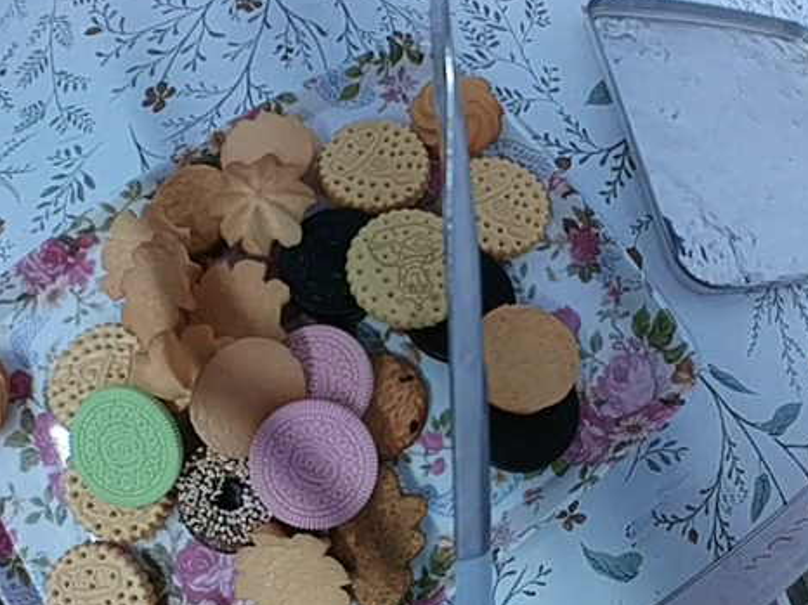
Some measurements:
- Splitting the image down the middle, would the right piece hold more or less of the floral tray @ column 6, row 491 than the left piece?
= less
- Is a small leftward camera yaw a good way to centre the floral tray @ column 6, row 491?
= yes
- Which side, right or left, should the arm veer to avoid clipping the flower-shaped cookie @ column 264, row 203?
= right
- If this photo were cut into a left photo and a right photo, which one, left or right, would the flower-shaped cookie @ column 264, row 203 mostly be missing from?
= right
